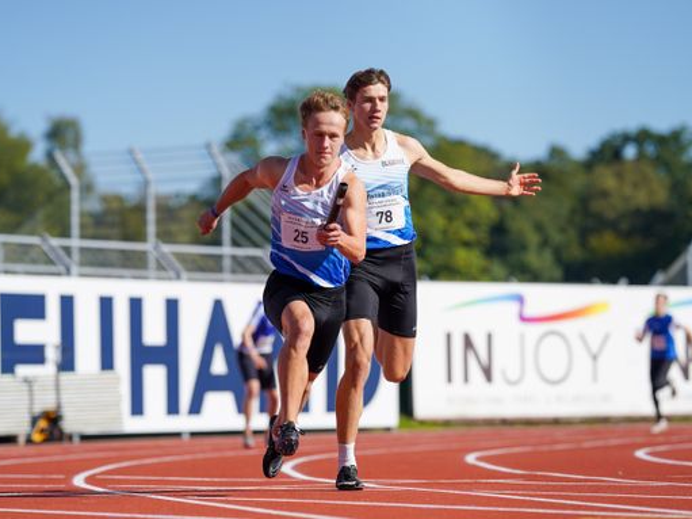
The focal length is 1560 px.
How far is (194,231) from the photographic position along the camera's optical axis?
5090cm

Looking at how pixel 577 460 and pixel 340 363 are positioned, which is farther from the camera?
pixel 340 363

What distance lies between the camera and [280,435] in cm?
928

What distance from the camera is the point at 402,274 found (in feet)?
33.3

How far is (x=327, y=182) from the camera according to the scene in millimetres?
9486

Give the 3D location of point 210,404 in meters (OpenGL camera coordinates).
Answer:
(-1.93, -2.06, -22.24)

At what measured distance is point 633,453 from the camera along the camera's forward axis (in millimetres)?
15766

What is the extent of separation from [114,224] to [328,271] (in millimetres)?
21375

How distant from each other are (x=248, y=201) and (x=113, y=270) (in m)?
6.63

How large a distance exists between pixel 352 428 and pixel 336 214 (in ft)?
5.53

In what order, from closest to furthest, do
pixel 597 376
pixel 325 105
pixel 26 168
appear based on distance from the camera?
pixel 325 105, pixel 597 376, pixel 26 168

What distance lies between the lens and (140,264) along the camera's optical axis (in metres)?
26.1

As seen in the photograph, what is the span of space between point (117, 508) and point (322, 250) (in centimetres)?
203

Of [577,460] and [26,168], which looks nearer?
[577,460]

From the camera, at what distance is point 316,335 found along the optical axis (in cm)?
977

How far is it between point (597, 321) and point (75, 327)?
10.5 meters

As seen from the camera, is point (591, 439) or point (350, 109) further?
point (591, 439)

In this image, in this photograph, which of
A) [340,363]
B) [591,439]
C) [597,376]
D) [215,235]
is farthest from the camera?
[215,235]

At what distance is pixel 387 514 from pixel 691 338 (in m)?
17.0

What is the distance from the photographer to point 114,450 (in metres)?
18.2

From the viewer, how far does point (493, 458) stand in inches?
583

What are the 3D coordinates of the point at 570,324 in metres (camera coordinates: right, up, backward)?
(3.92, -1.13, -27.21)

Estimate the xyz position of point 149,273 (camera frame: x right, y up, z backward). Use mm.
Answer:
(-2998, -207, -23893)
